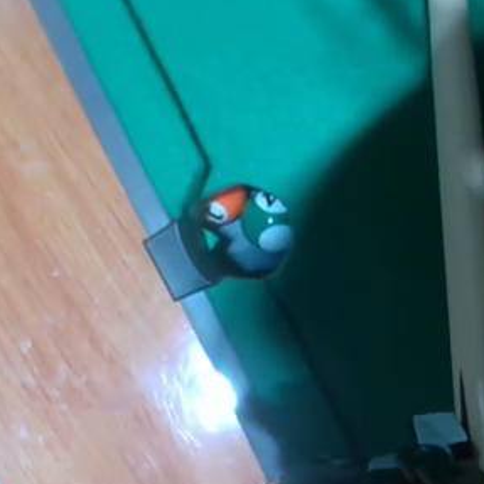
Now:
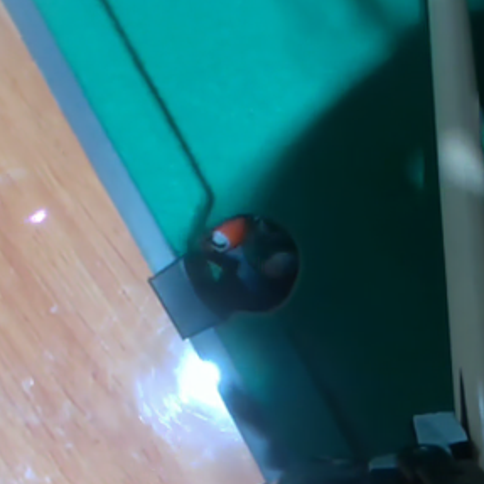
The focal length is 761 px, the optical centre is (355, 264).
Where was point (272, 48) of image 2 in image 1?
[274, 23]
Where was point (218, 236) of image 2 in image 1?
[215, 208]
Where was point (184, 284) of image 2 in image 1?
[177, 247]
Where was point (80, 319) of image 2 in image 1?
[79, 285]
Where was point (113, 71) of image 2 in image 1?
[118, 39]
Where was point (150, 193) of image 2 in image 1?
[148, 158]
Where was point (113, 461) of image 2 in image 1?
[106, 424]
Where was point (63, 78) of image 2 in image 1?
[68, 43]
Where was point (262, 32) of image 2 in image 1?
[265, 8]
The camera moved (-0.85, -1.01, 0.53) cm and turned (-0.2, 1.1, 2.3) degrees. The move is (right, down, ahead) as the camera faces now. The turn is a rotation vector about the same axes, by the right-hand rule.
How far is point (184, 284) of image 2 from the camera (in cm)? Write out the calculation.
Match in image 1: (177, 247)
Lens distortion: small
Corrected for the turn = (177, 247) rotated by (0.2, -1.1, -2.3) degrees = (161, 252)
Parallax in y = 252 - 284 = -32 px
Pixels from centre = 252 - 264 = -12 px
Depth = (focal length * move down - pixels from centre * move ahead) / parallax = (761 * (-1.01) - (-12) * 0.53) / (-32) = (-768.61 - (-6.36)) / (-32) = -762.25 / (-32) = 23.8 cm
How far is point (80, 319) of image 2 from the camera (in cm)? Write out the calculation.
Match in image 1: (79, 285)
Lens distortion: small
Corrected for the turn = (79, 285) rotated by (0.2, -1.1, -2.3) degrees = (63, 294)
Parallax in y = 294 - 319 = -25 px
Pixels from centre = 294 - 264 = 30 px
Depth = (focal length * move down - pixels from centre * move ahead) / parallax = (761 * (-1.01) - 30 * 0.53) / (-25) = (-768.61 - 15.9) / (-25) = -784.51 / (-25) = 31.4 cm
